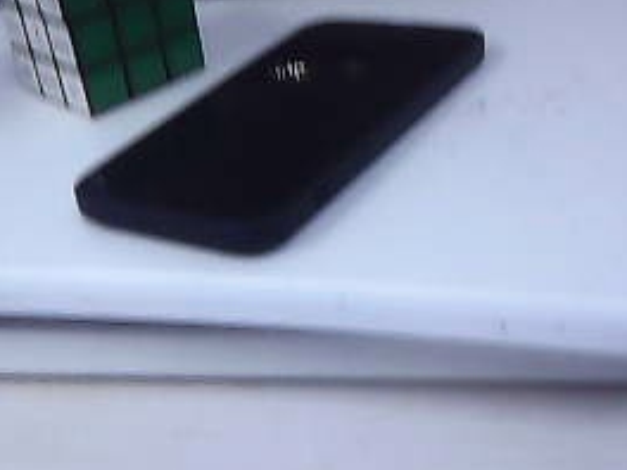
- Seen from the camera, which is farther off, the spot at pixel [542, 297] or the black phone at [283, 131]?
= black phone at [283, 131]
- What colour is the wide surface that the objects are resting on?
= The surface is white with a slightly bluish tint.
- Can you see whether the spot at pixel [497, 466] or the spot at pixel [96, 67] is farther from the camera?
= spot at pixel [96, 67]
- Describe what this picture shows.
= A dark, flat, phone-like object with rounded corners lies on a pale surface, with part of a puzzle cube at the upper left.
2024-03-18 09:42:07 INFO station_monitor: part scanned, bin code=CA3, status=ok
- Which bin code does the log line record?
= CA3
- please estimate depth for the spot at pixel [331, 437]
[m]
= 0.339
- Let me know the depth of the spot at pixel [530, 20]. [m]
= 0.458
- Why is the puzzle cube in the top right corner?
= It's in the top left corner.
